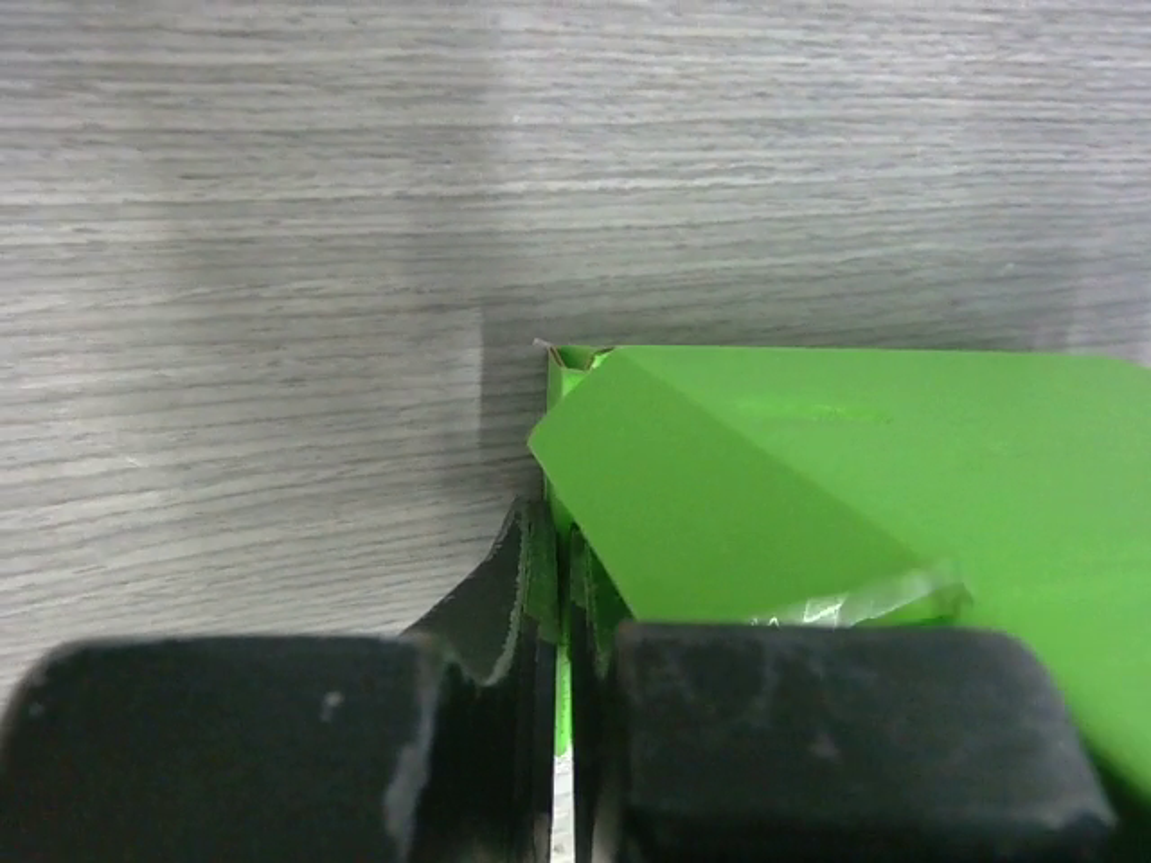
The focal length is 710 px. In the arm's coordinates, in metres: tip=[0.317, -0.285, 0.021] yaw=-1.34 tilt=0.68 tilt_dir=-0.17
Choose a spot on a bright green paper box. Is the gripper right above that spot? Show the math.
Bright green paper box: pixel (741, 484)
Spot straight below the gripper: (551, 510)
Error right in the image ≈ 0.008 m
Error up in the image ≈ 0.025 m
Image right, in the arm's axes = (cos(yaw), sin(yaw)) = (cos(-1.34), sin(-1.34)) = (0.229, -0.973)
Image up, in the arm's axes = (-sin(yaw), cos(yaw)) = (0.973, 0.229)
Move = error right × image right + error up × image up = 0.008 × (0.229, -0.973) + 0.025 × (0.973, 0.229) = (0.026, -0.002) m
Target = tip + move = (0.317, -0.285) + (0.026, -0.002) = (0.343, -0.287) m
Distance to move = √(0.026² + (-0.002)²) = 0.026 m
Lined up (within 0.02 m)? 0.026 ≥ 0.02, so no
